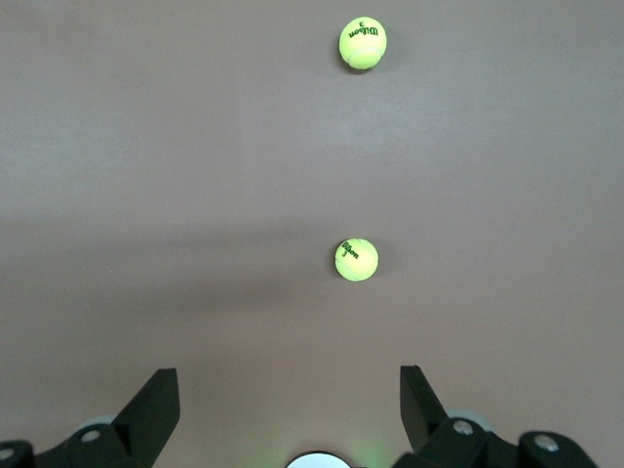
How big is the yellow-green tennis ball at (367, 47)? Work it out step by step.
True size ≈ 6.7 cm
Edge pixels: (346, 26), (380, 59)
Apparent size = √((380 - 346)² + (59 - 26)²) = 47 px
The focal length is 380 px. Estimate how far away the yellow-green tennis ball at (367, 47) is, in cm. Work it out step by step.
Distance = focal length · true size / apparent size = 380 · 6.7 / 47 = 54.2 cm
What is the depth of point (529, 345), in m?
0.67
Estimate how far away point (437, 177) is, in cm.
61.4
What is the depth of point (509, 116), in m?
0.59
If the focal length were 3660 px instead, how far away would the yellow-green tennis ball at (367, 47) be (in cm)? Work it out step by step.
Distance = focal length · true size / apparent size = 3660 · 6.7 / 47 = 521.7 cm
